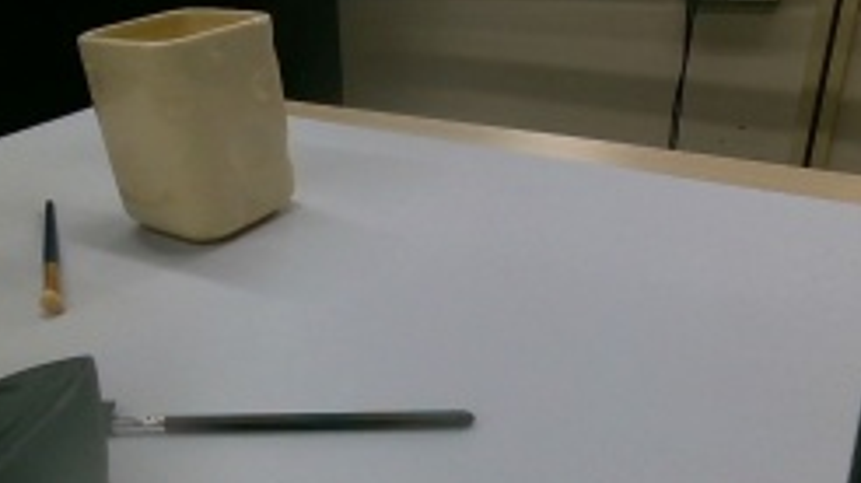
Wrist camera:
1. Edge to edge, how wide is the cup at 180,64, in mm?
About 99 millimetres
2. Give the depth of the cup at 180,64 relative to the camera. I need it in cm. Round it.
About 37 centimetres
